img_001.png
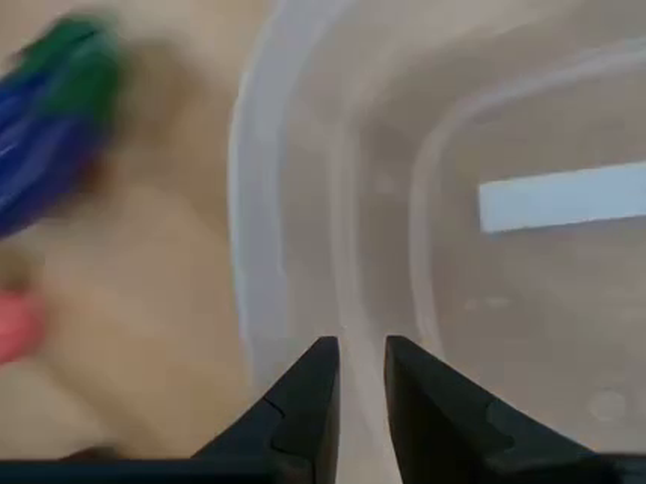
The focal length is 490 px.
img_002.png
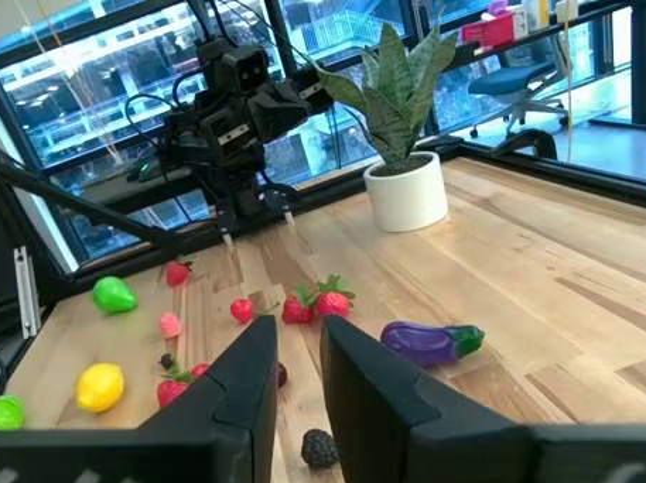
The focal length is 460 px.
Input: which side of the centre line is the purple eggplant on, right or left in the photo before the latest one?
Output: left
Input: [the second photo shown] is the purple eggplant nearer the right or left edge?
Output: right
